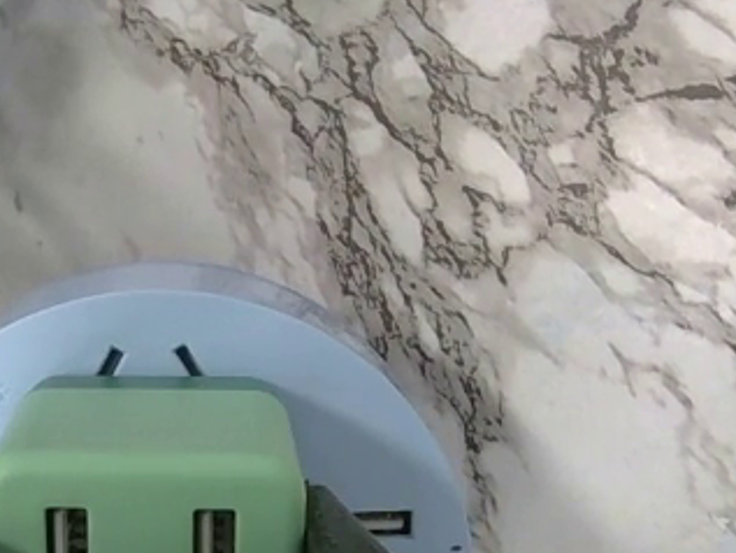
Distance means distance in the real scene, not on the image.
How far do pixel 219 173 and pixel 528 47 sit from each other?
79 mm

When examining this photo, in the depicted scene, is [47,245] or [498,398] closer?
[498,398]

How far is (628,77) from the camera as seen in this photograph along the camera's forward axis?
222mm

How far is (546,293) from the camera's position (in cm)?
22.5

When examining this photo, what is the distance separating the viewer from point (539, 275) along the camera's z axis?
0.226 meters

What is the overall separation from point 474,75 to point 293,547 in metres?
0.138

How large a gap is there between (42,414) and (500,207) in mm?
125

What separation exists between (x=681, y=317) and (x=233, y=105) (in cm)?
11.6

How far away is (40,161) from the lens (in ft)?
0.917

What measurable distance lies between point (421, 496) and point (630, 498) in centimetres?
6.4

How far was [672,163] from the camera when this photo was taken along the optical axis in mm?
218

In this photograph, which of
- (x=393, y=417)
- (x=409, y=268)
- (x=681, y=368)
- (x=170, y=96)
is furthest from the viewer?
(x=170, y=96)

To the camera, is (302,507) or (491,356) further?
(491,356)

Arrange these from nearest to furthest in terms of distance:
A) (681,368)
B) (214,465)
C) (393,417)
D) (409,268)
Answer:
(214,465), (393,417), (681,368), (409,268)

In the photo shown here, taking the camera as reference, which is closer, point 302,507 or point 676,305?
point 302,507

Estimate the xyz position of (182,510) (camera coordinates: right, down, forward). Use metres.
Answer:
(-0.023, 0.028, 0.119)

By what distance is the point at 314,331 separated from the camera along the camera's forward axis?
16.5 centimetres

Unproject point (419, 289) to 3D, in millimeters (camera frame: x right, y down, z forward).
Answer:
(11, 3, 236)

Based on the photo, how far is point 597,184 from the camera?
22.3 cm

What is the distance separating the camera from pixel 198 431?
131 millimetres

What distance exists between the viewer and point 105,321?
0.158 metres

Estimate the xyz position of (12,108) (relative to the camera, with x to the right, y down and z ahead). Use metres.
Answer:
(-0.103, -0.049, 0.284)

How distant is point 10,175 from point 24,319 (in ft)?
0.460
